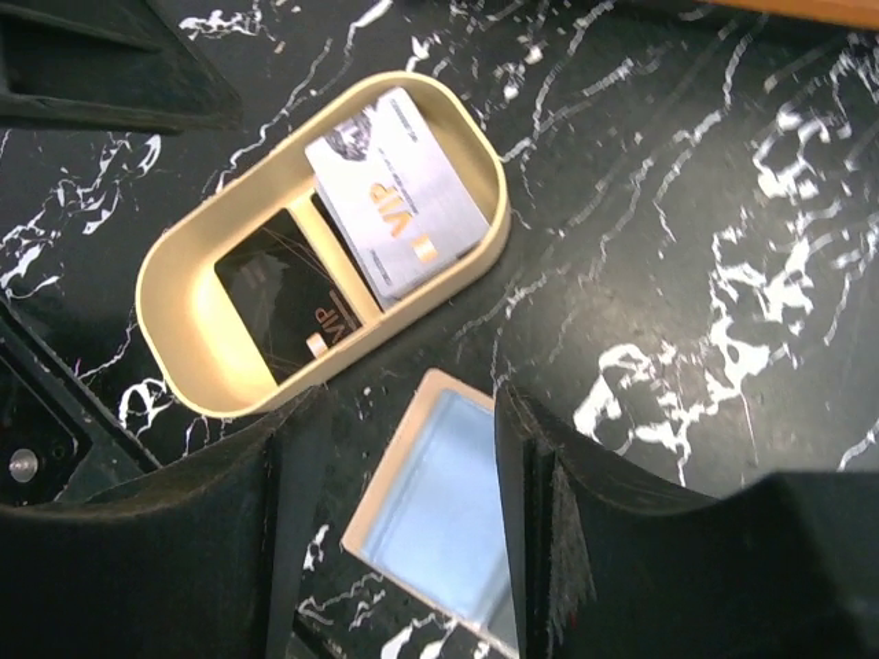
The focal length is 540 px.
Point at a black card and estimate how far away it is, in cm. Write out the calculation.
Location: (294, 312)
Edge pixels: (243, 319), (323, 268)
Span in the image = sqrt((323 - 243)^2 + (319 - 268)^2) = 95 px
Physical span ≈ 5.3 cm
Distance from the camera = focal length * physical span / span in the image = 540 * 5.3 / 95 = 30.1 cm
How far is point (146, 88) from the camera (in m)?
0.169
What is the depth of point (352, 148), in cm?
25.3
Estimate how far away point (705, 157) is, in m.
0.254
